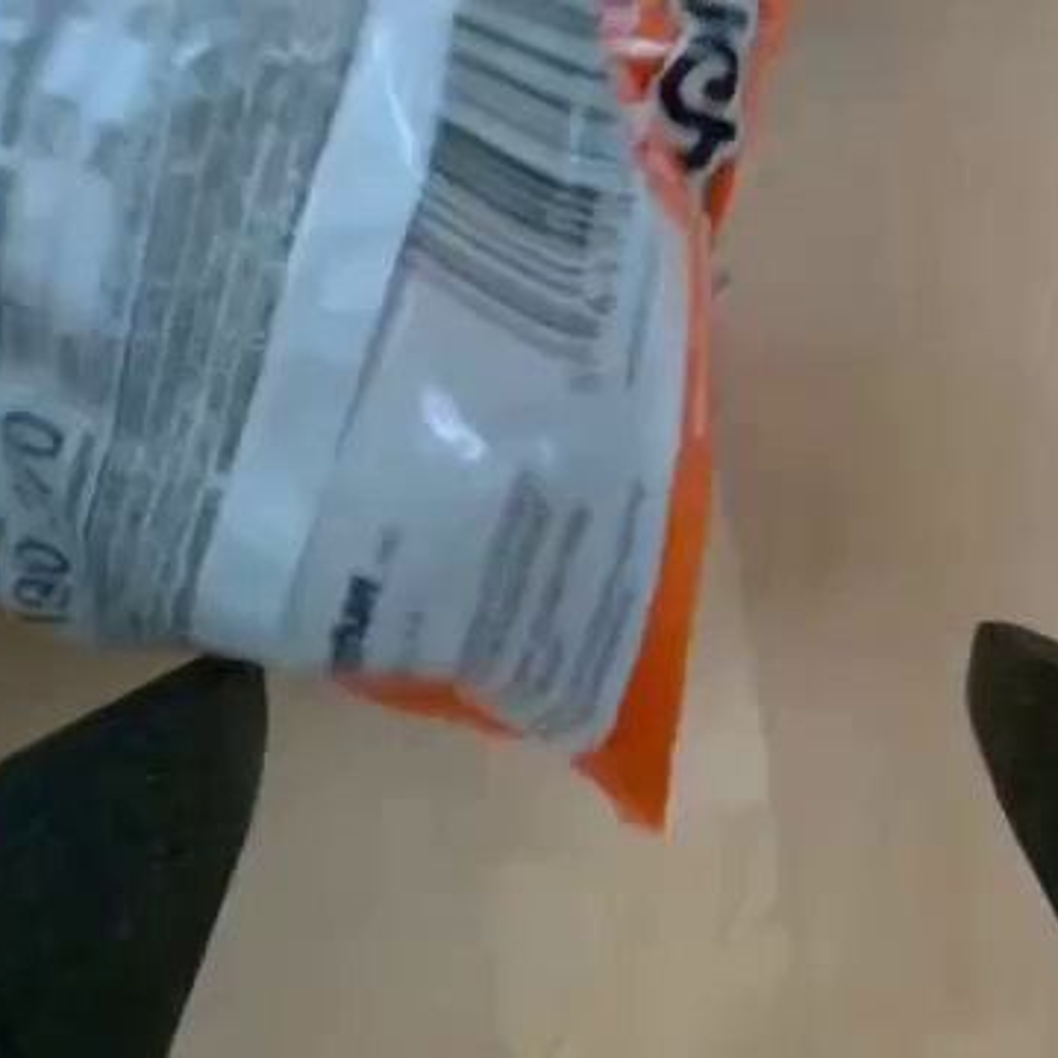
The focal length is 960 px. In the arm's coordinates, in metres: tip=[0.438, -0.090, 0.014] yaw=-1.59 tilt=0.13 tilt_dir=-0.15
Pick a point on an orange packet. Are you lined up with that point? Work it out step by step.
Orange packet: pixel (263, 357)
Going straight down, the gripper lands at: (597, 635)
Offset right in the image ≈ -0.030 m
Offset up in the image ≈ 0.039 m
Image right, in the arm's axes = (cos(yaw), sin(yaw)) = (cos(-1.59), sin(-1.59)) = (-0.019, -1.000)
Image up, in the arm's axes = (-sin(yaw), cos(yaw)) = (1.000, -0.019)
Move = offset right × image right + offset up × image up = -0.030 × (-0.019, -1.000) + 0.039 × (1.000, -0.019) = (0.040, 0.029) m
New position = tip + move = (0.438, -0.090) + (0.040, 0.029) = (0.478, -0.061) m
Length of the move = √(0.040² + 0.029²) = 0.049 m
Lined up (within 0.02 m)? 0.049 ≥ 0.02, so no
